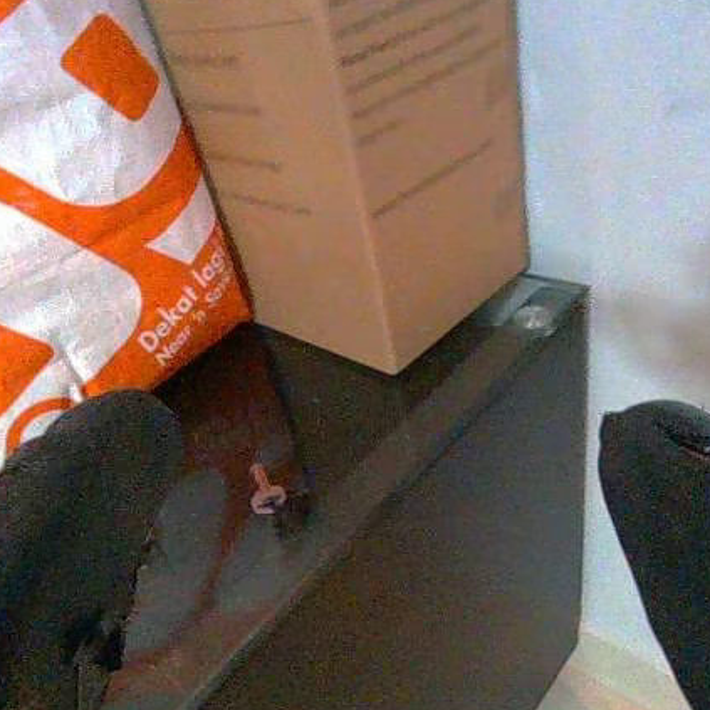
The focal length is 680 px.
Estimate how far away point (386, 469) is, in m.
0.403
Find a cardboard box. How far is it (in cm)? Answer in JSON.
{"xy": [349, 103], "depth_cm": 35.9}
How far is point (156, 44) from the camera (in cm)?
43.4
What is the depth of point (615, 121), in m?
0.436
